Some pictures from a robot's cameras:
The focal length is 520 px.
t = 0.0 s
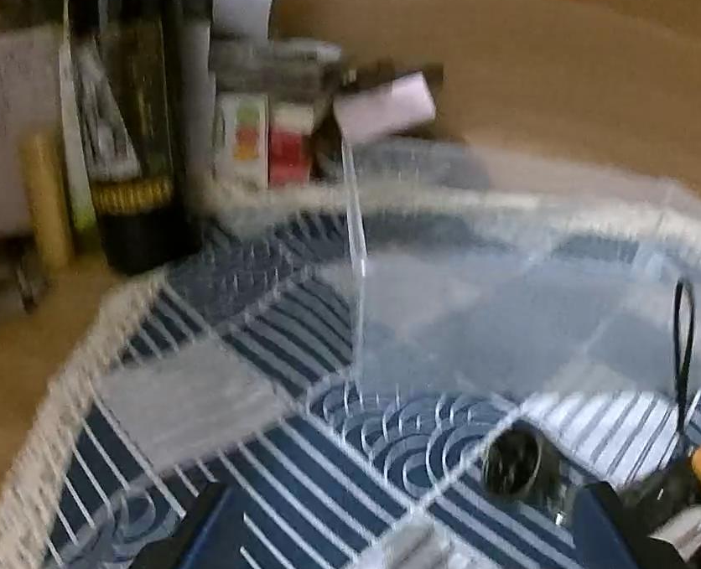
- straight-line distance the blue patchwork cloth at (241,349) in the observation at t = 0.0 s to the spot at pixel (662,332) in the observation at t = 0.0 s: 210 millimetres
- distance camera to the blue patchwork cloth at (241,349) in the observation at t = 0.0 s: 255 millimetres
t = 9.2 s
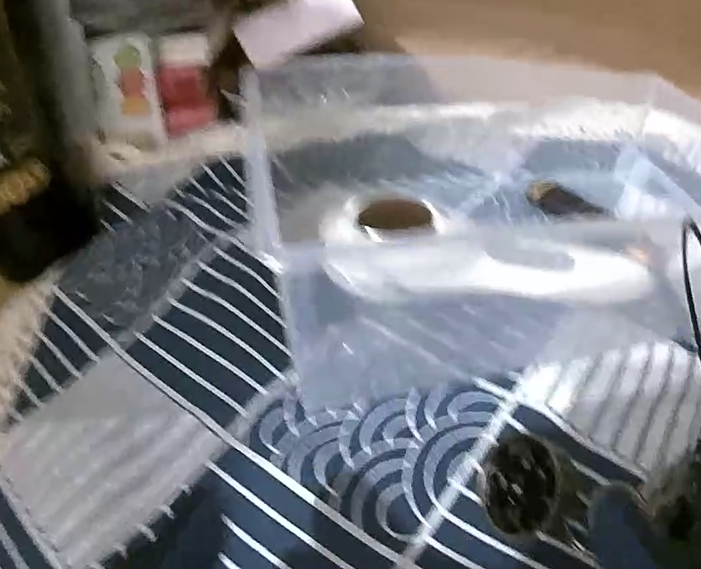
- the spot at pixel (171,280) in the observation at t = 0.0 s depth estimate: 304 millimetres
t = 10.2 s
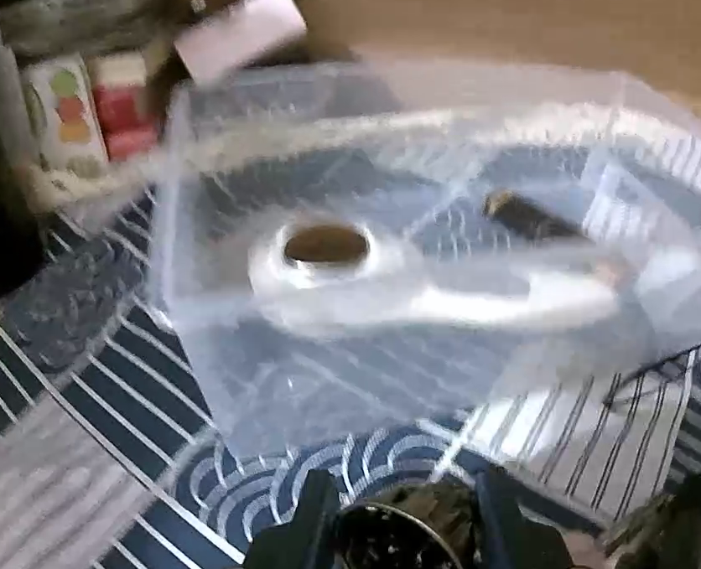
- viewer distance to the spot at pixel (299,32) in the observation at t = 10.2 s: 272 millimetres
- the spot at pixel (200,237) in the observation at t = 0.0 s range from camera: 351 millimetres
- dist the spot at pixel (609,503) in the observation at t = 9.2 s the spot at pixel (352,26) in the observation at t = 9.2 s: 292 millimetres
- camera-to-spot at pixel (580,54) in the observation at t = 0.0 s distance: 393 millimetres
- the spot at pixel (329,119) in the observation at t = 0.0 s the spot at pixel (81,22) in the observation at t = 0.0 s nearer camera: the spot at pixel (81,22) in the observation at t = 0.0 s
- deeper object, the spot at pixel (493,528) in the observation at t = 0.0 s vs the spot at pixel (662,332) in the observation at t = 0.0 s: the spot at pixel (662,332) in the observation at t = 0.0 s
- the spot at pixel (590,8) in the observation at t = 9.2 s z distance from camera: 340 millimetres
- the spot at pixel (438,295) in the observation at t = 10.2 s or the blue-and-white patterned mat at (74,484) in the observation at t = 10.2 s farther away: the blue-and-white patterned mat at (74,484) in the observation at t = 10.2 s
